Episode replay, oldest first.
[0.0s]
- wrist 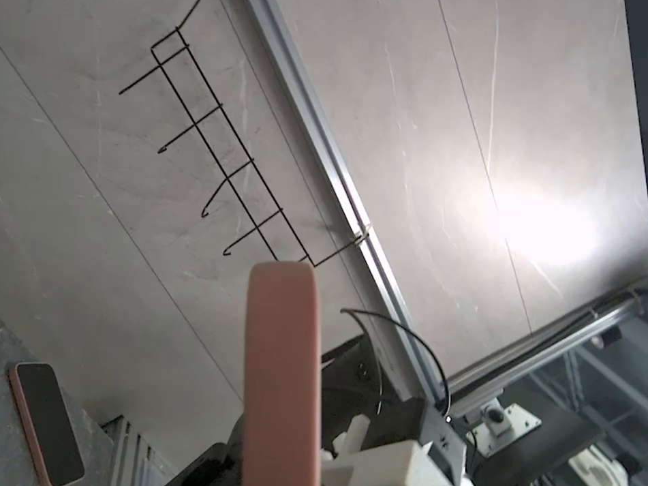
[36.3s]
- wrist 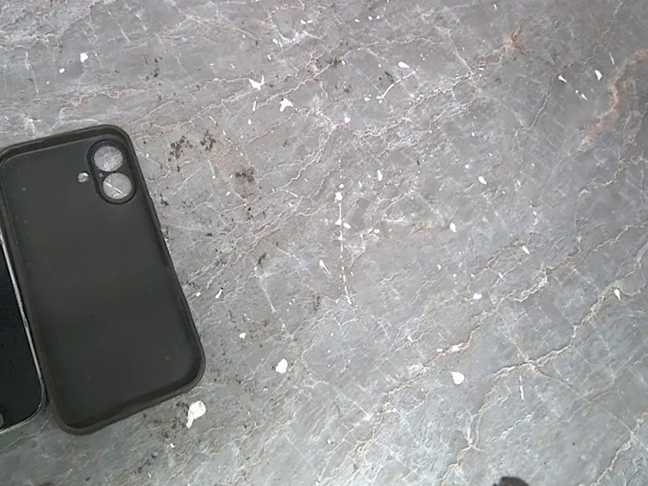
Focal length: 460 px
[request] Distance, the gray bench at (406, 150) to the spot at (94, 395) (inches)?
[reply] The distance is about 9.9 inches.
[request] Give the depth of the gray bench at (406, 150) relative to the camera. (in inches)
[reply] About 13.5 inches from the camera.
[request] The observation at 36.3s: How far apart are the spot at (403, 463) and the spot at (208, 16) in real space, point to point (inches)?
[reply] The distance is about 12.0 inches.
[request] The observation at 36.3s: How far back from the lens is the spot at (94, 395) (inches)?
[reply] Roughly 8.5 inches.
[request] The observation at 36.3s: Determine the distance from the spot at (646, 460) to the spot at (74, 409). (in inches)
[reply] 13.9 inches or so.
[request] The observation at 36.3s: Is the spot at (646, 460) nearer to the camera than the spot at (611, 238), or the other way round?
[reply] The spot at (646, 460) sits closer.
